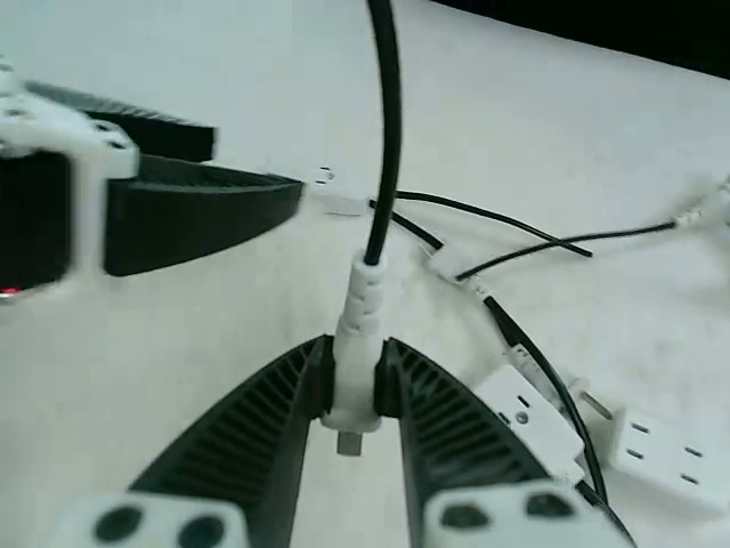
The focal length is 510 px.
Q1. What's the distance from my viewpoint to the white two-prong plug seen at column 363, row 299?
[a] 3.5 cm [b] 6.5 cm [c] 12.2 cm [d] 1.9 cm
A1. [c]

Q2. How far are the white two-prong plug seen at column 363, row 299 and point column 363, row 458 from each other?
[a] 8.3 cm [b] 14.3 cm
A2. [b]

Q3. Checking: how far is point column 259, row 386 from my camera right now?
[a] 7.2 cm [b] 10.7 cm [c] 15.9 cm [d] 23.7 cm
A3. [b]

